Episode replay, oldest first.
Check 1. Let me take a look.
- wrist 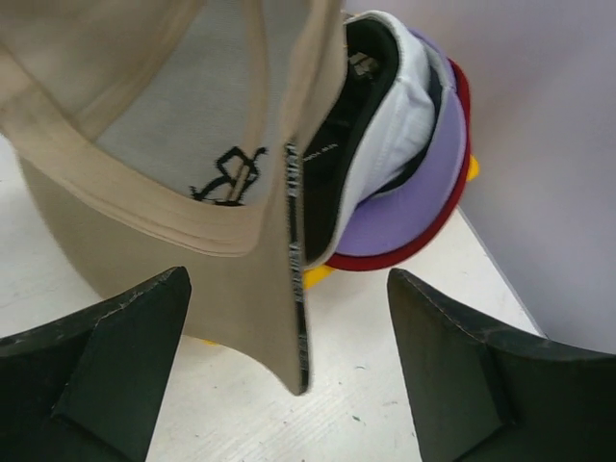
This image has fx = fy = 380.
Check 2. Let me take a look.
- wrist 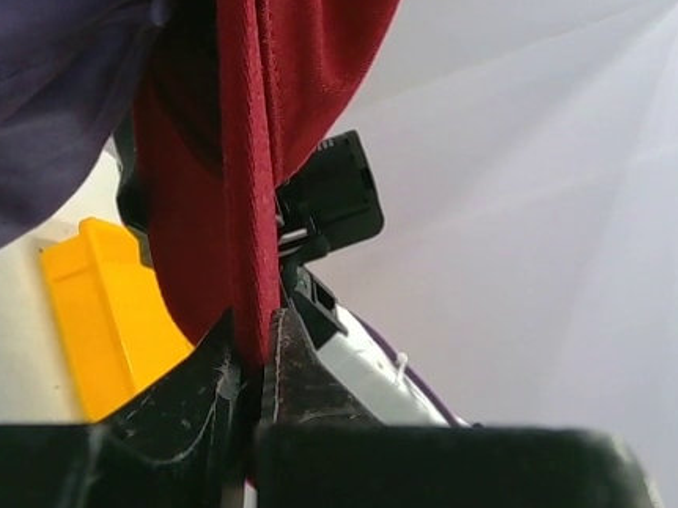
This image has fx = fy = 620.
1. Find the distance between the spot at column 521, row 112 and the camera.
about 104.6 cm
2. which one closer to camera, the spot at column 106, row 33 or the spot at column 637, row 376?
the spot at column 106, row 33
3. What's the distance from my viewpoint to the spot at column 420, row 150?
about 105.1 cm
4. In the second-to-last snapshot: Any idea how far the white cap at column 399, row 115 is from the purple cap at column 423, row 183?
about 6.0 cm
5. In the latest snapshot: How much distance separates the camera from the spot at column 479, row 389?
about 96.3 cm
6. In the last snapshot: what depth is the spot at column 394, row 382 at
about 45.0 cm
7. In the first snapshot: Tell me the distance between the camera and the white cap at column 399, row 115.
about 31.0 cm
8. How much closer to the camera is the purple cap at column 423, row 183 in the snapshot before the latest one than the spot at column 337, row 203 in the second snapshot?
10.6 cm
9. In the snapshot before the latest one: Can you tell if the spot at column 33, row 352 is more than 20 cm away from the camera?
no
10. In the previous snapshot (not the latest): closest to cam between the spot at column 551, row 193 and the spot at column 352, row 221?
the spot at column 352, row 221
